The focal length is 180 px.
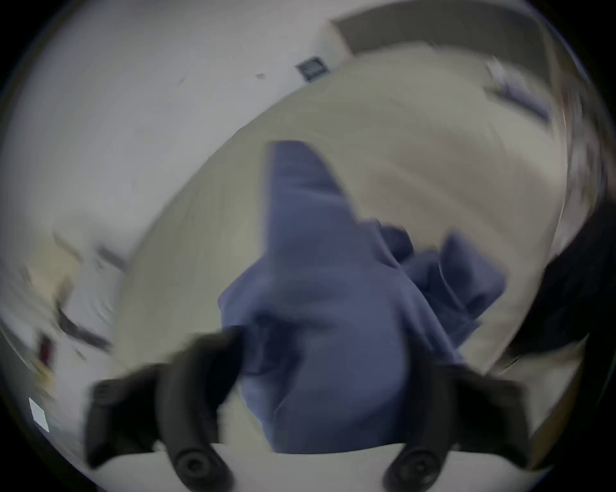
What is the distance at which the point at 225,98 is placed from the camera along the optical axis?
70.8cm

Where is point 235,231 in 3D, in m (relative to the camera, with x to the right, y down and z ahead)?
(-0.120, -0.025, 0.284)

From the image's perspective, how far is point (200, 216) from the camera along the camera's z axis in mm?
405

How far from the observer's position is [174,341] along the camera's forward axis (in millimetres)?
238

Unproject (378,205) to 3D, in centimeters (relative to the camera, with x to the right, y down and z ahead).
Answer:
(7.4, -4.4, 18.0)

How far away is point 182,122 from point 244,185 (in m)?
0.842

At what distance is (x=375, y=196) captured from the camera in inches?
7.33

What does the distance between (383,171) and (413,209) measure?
6.6 cm

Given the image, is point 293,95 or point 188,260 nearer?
point 188,260

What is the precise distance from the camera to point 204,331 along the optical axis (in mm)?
215

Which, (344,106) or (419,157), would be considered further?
(344,106)

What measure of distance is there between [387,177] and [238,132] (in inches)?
35.06

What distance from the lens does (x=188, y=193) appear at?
2.060 feet

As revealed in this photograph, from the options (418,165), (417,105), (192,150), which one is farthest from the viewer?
(192,150)

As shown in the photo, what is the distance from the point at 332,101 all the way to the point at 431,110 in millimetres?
269

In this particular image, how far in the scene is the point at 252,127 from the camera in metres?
0.649

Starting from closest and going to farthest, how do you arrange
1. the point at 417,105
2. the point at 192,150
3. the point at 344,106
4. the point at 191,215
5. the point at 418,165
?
the point at 418,165 < the point at 417,105 < the point at 344,106 < the point at 191,215 < the point at 192,150

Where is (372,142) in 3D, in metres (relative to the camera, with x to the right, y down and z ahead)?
(0.093, -0.150, 0.226)

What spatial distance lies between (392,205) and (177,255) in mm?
460

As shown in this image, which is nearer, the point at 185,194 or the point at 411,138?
the point at 411,138

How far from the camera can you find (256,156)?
0.405 metres

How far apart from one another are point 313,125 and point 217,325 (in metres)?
0.411

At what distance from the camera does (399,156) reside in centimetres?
19.3
